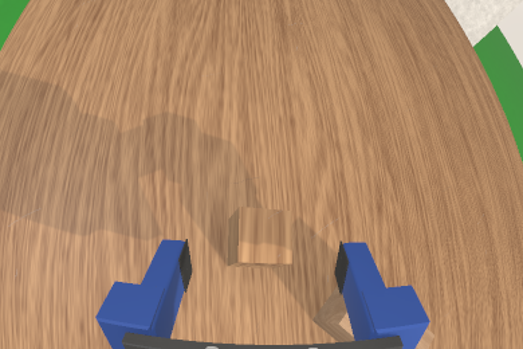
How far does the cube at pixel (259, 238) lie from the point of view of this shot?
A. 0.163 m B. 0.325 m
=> A. 0.163 m
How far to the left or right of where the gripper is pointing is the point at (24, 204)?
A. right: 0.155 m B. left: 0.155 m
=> B. left: 0.155 m
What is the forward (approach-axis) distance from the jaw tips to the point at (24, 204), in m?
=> 0.007 m
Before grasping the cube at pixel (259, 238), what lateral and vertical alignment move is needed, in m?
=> left: 0.002 m and up: 0.005 m
